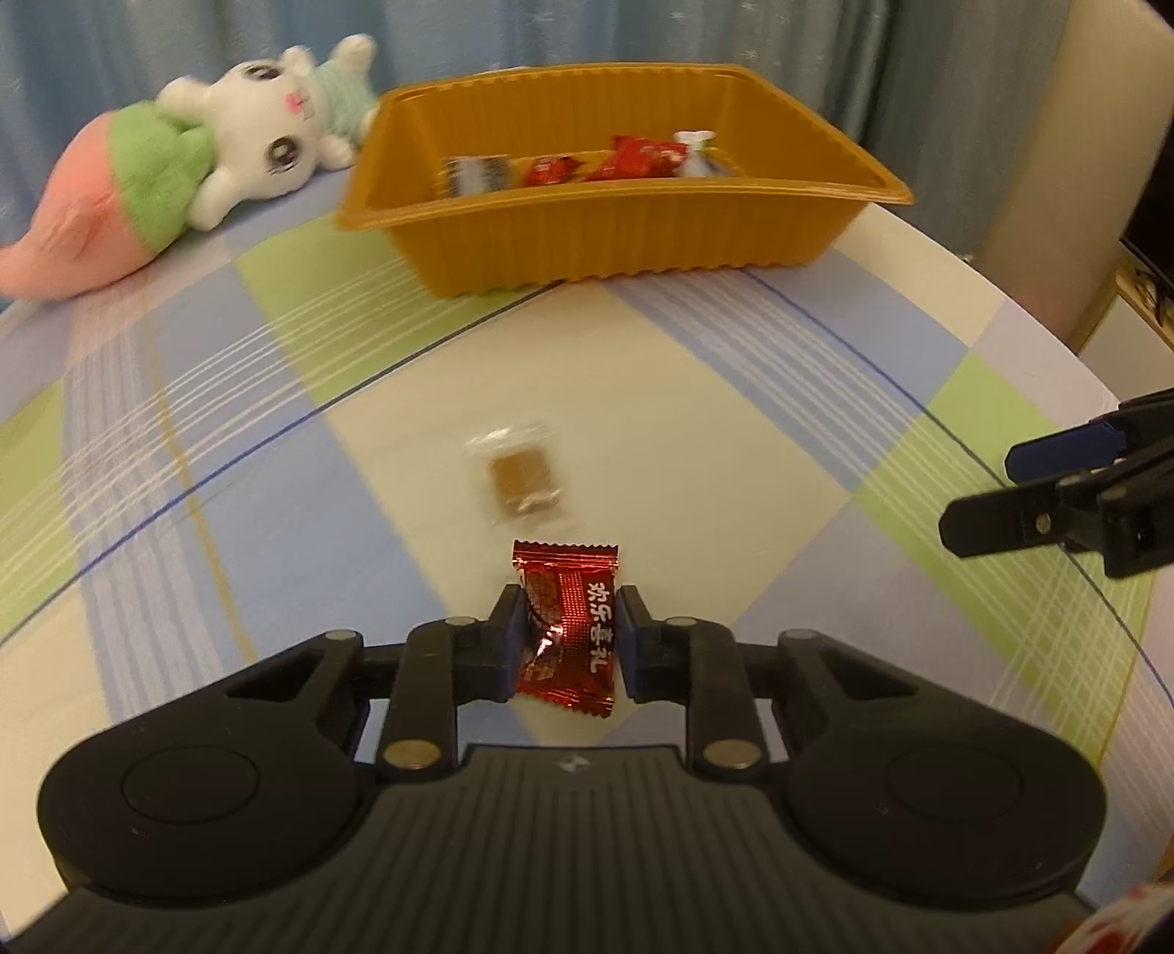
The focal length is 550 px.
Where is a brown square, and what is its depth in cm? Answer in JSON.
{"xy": [519, 481], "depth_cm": 19.1}
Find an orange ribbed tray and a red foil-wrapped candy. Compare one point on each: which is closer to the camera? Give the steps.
Orange ribbed tray: pixel (632, 235), depth ≈ 23.6 cm
Red foil-wrapped candy: pixel (569, 624), depth ≈ 15.1 cm
Compare the depths: 15.1 < 23.6
Answer: red foil-wrapped candy
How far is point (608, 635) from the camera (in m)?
0.15
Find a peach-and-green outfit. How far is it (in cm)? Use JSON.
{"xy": [191, 177], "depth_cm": 27.8}
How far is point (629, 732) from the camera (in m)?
0.15
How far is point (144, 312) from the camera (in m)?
0.27
